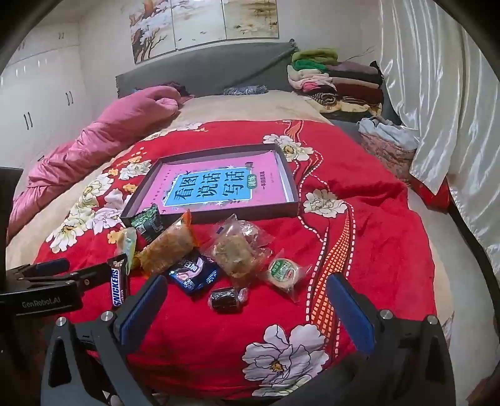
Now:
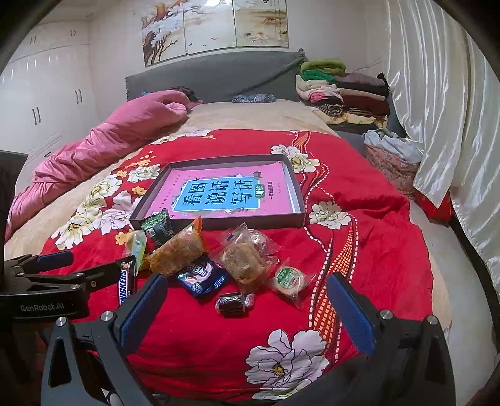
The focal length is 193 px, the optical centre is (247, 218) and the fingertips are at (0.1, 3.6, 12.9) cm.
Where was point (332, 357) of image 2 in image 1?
[332, 351]
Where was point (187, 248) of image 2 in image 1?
[176, 243]
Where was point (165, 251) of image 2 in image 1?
[154, 248]
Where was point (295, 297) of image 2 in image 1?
[290, 290]
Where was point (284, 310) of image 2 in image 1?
[279, 304]
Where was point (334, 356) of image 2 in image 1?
[334, 350]
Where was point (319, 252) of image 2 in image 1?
[315, 242]
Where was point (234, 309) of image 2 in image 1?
[227, 304]
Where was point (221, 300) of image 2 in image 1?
[214, 296]
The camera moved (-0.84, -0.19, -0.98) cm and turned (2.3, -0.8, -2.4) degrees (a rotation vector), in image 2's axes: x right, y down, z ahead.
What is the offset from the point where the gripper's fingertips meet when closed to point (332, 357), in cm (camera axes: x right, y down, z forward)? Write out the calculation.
Match in image 1: (332, 351)
Lens distortion: too large to triangulate
Depth ≈ 17.0 cm
Right of the camera ≈ 10.3 cm
Down from the camera ≈ 16.7 cm
From the fingertips = (right, down, depth) − fingertips = (10.3, 16.7, 17.0) − (0.1, 3.6, 12.9) = (10.2, 13.1, 4.1) cm
Between the fingers? no
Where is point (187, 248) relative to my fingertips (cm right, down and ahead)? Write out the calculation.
Match in image 1: (176, 243)
Lens distortion: small
Without the rotation = (176, 243) rotated by (-2.3, 0.8, 2.4) degrees = (178, 248)
Disparity in x = 178 − 187 = -9 px, too small to triangulate
Depth ≈ 23.0 cm
Right of the camera ≈ -7.5 cm
Down from the camera ≈ 3.7 cm
From the fingertips = (right, down, depth) − fingertips = (-7.5, 3.7, 23.0) − (0.1, 3.6, 12.9) = (-7.6, 0.1, 10.1) cm
Between the fingers? no
